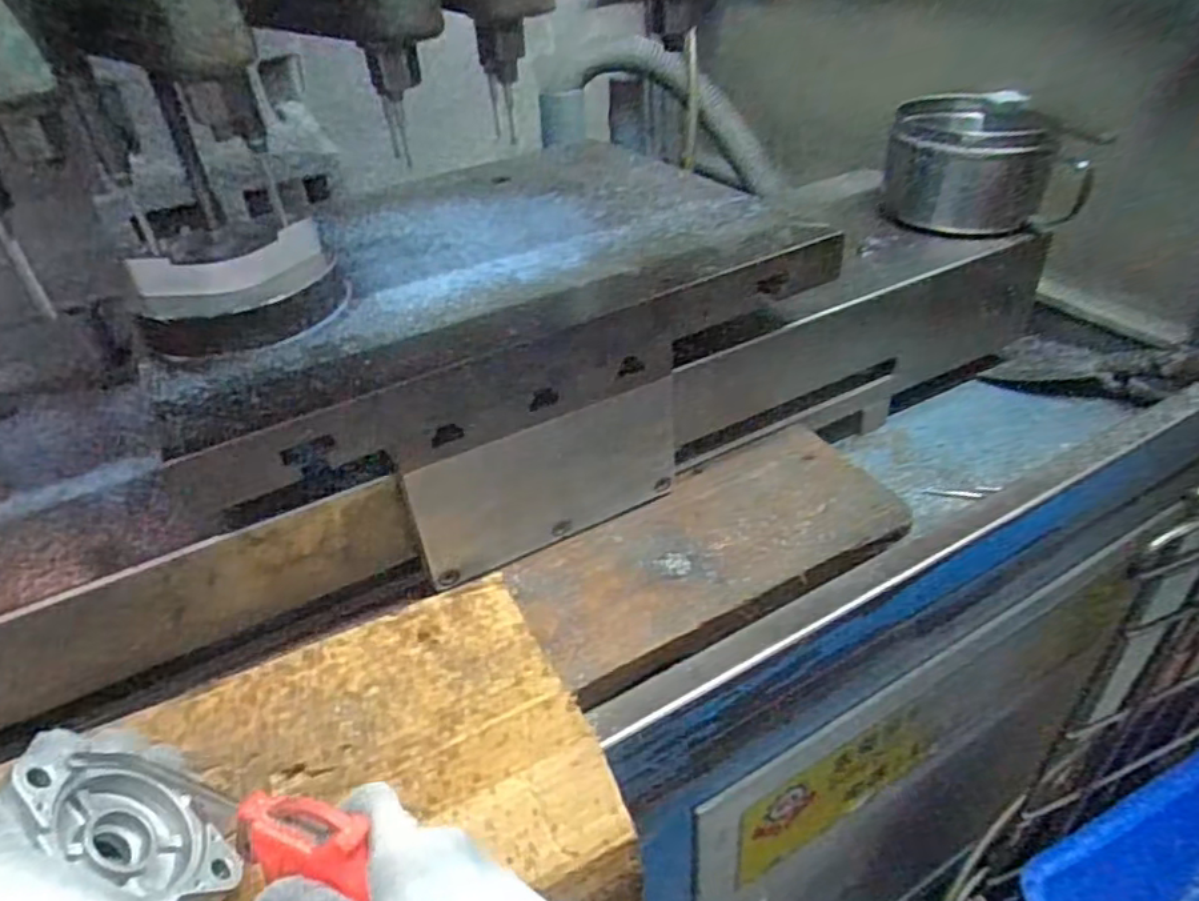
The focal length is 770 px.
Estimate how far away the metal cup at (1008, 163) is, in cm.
68.3
